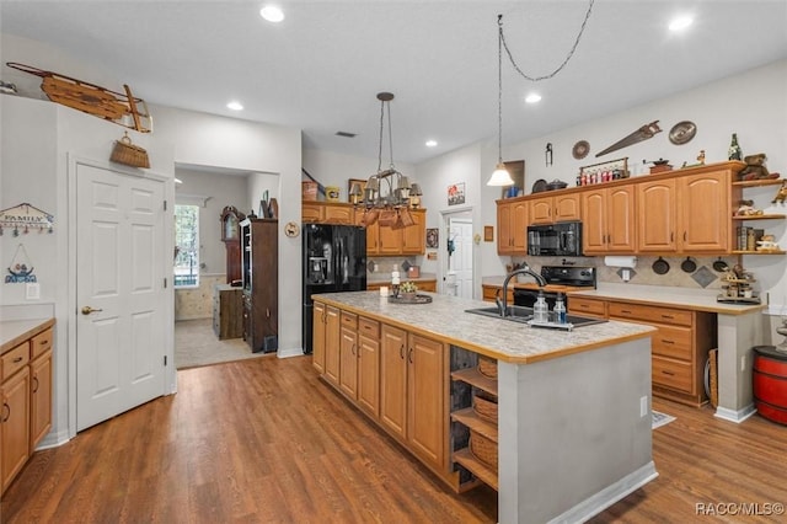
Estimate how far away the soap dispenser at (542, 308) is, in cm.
229.0
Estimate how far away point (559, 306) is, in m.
2.260
